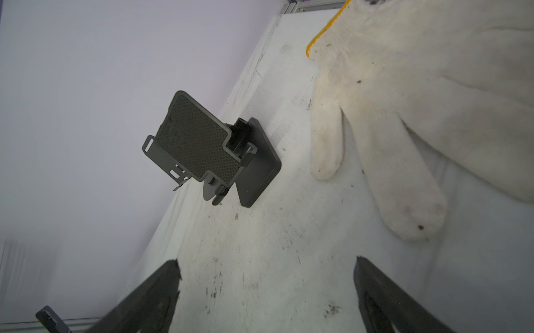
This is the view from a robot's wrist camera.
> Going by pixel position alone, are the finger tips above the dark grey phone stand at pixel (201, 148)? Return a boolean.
false
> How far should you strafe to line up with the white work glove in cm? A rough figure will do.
10 to the right
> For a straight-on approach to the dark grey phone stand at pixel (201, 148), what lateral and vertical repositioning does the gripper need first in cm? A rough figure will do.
6 to the left, 1 up
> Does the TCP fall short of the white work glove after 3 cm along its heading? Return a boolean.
true
